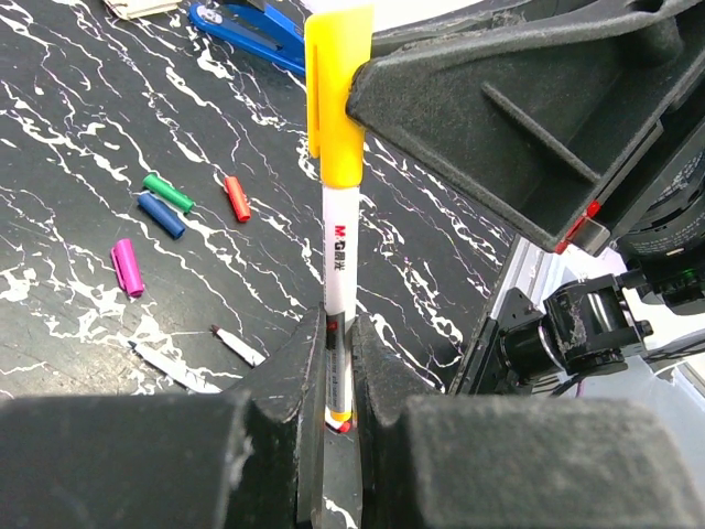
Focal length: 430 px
The spot at pixel x=606, y=43 lies at roughly 11.6 cm from the camera.
The spot at pixel x=252, y=114 lies at roughly 46.0 cm from the camera.
The spot at pixel x=129, y=157 lies at roughly 36.0 cm from the camera.
The spot at pixel x=95, y=244 lies at roughly 31.3 cm from the camera.
The spot at pixel x=607, y=139 lies at roughly 12.5 cm from the camera.
